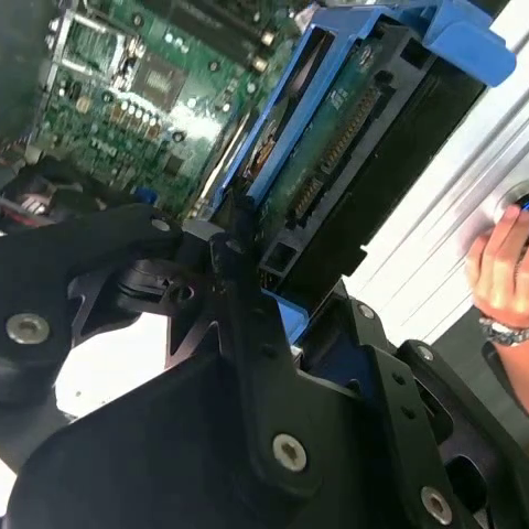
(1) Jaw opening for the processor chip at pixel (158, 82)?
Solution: 1.6 inches
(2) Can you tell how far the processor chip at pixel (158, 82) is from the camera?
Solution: 15.9 inches
